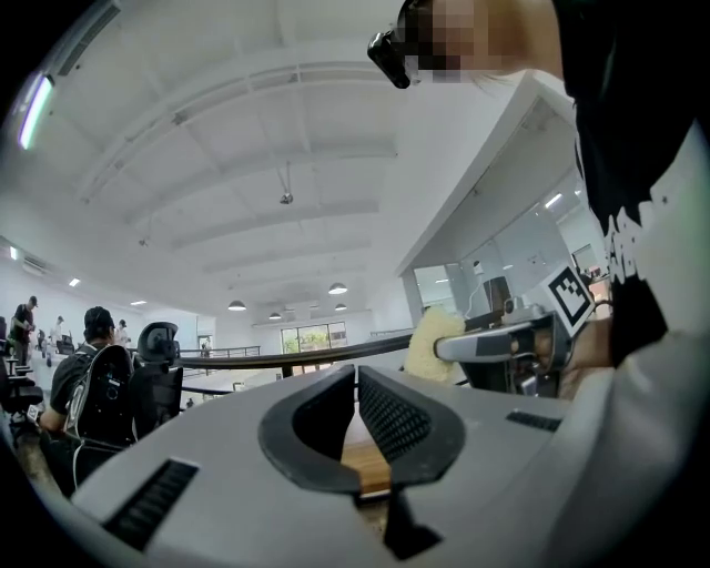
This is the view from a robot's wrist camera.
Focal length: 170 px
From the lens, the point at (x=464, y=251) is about 3.8 m away.
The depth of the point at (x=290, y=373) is 0.9 m.
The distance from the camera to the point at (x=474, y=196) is 2.6 m.
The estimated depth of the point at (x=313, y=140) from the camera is 2.0 m.
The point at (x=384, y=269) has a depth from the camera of 4.4 m.
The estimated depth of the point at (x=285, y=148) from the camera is 2.0 m.
